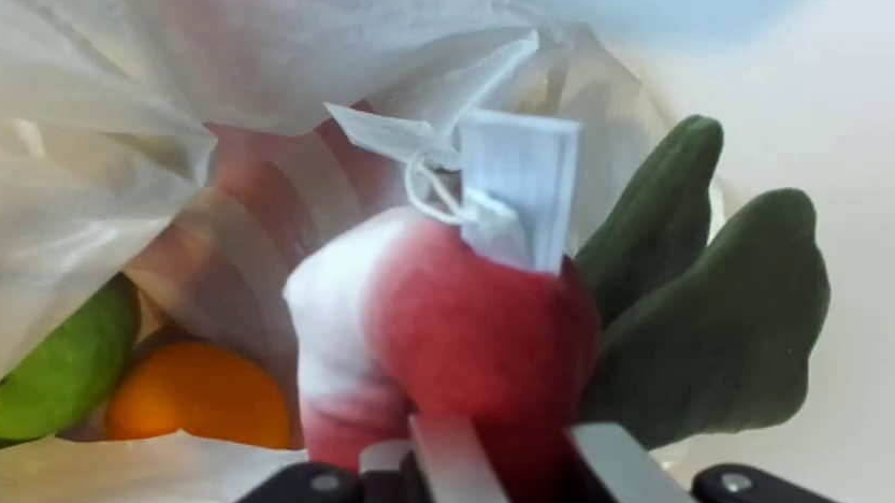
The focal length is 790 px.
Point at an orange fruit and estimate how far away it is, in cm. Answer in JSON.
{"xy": [193, 389], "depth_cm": 30.8}
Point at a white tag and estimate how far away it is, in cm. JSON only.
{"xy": [518, 147], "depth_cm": 12.6}
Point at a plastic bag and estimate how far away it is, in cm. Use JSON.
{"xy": [31, 104], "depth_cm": 21.8}
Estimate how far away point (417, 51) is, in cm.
25.3
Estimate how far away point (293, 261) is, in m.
0.323
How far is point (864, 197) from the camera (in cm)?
31.5
